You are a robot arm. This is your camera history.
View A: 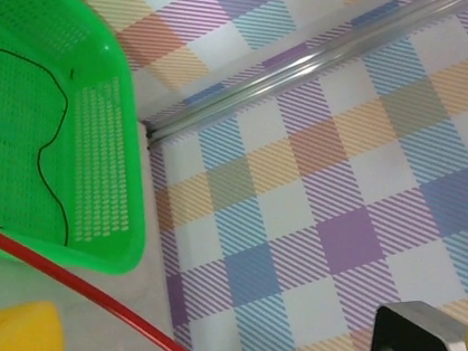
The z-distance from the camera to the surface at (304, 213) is 74 cm.
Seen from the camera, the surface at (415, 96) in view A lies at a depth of 72 cm.
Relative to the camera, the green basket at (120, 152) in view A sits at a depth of 59 cm.
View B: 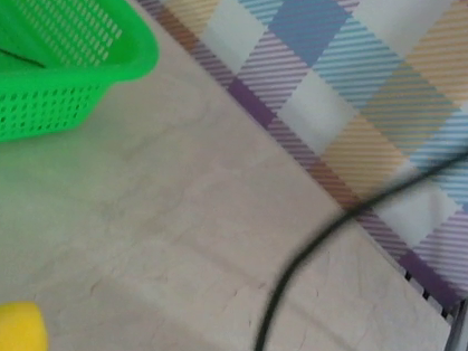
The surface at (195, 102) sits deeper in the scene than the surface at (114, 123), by 10 cm.
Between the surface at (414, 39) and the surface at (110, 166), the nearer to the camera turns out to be the surface at (110, 166).
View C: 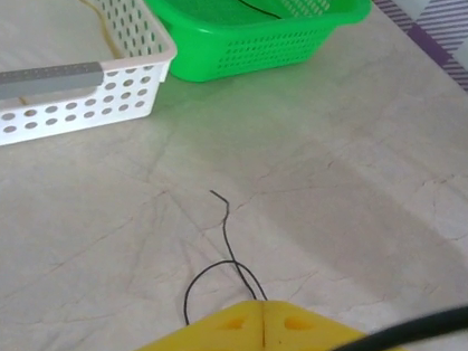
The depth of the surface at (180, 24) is 35 cm.
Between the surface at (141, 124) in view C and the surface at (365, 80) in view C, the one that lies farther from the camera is the surface at (365, 80) in view C.
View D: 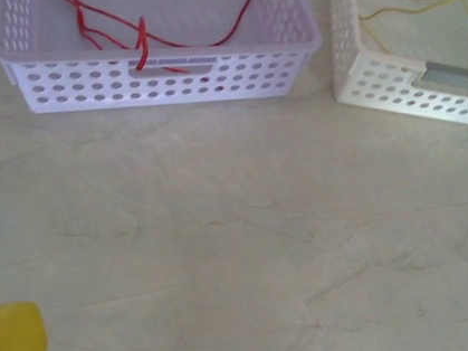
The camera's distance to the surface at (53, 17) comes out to 44 cm.
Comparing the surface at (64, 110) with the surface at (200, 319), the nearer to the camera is the surface at (200, 319).
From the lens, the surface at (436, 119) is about 45 cm away.
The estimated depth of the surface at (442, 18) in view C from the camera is 68 cm.
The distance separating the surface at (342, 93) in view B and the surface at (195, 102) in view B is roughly 20 cm.
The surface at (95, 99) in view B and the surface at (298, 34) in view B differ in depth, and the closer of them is the surface at (95, 99) in view B.
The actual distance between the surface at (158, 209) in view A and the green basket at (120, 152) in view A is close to 31 cm.
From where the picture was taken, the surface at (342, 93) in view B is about 57 cm away.
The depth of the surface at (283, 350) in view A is 69 cm.
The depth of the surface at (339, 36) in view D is 44 cm.
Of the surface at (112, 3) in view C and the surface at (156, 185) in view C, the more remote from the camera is the surface at (112, 3) in view C.
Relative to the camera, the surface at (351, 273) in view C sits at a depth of 37 cm.
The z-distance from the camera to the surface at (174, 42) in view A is 72 cm.
